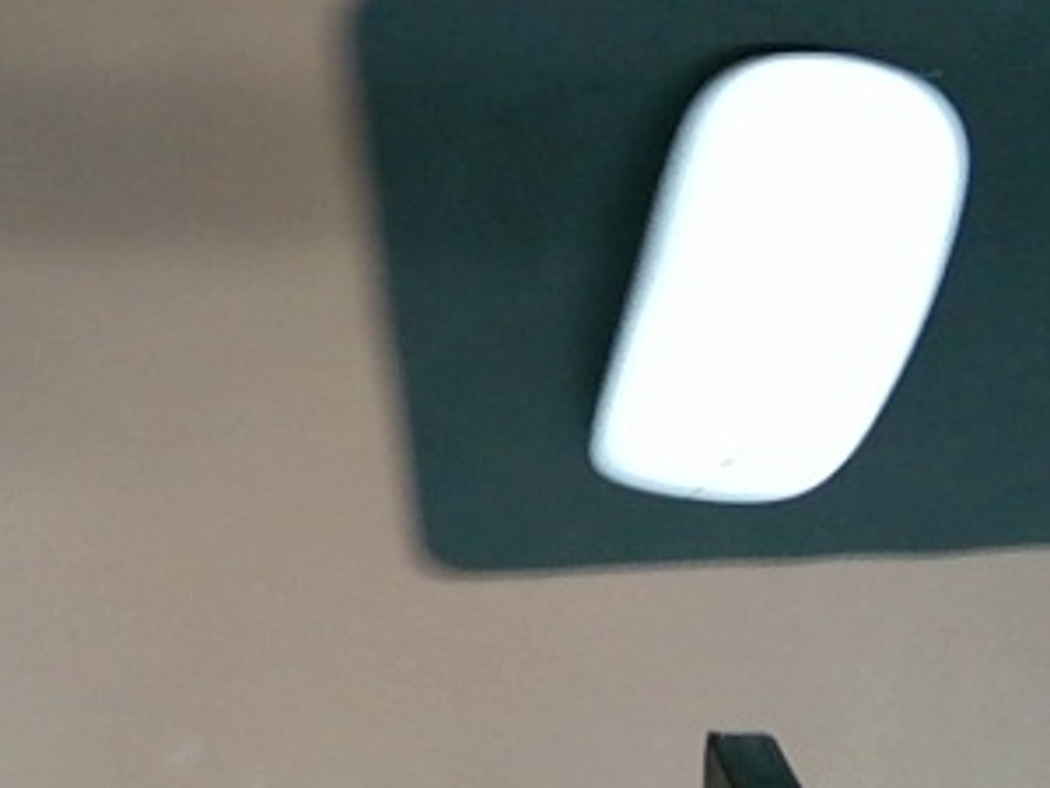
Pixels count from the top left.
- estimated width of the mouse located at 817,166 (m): 0.061
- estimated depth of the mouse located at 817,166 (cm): 27.4
